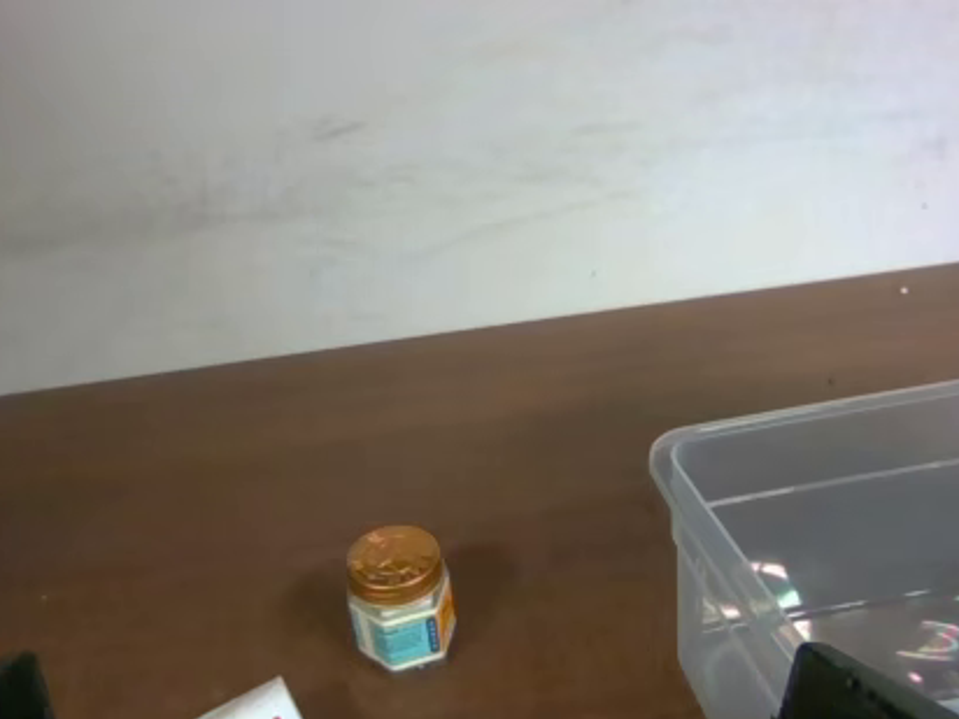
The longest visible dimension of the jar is 6 cm.
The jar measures 4 cm across.
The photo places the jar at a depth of 31 cm.
